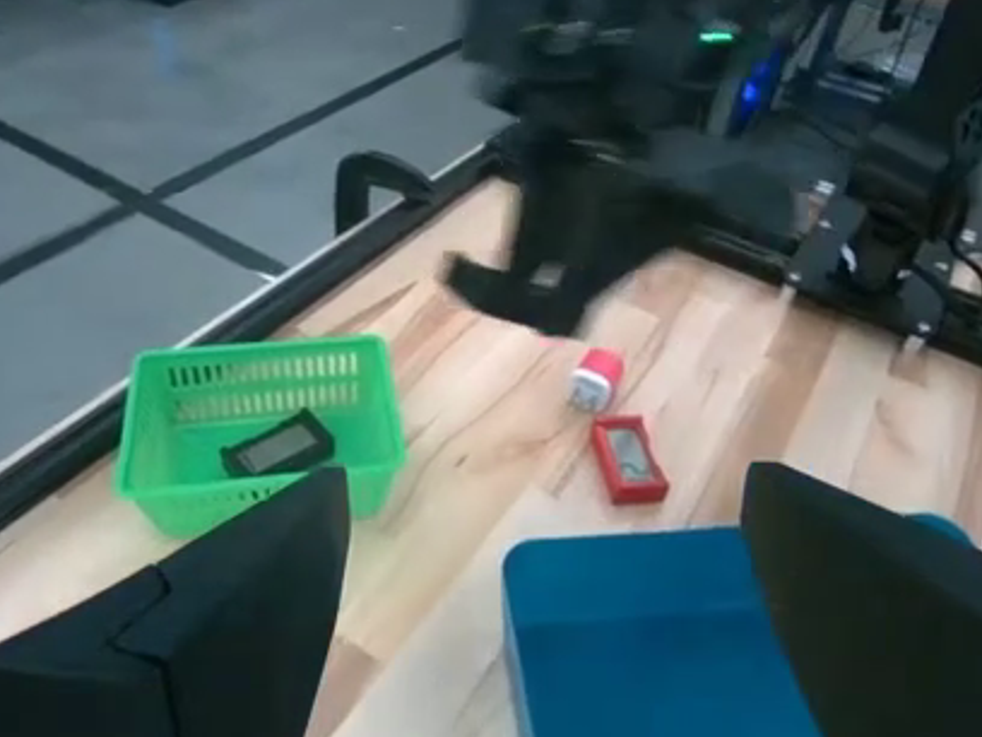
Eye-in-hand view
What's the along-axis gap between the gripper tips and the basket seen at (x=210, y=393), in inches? Around 14.4 inches.
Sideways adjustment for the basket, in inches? Left by 7.4 inches.
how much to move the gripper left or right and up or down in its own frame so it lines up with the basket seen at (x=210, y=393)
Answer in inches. Left by 7.4 inches / down by 5.2 inches.
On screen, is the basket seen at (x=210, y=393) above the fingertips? Yes.
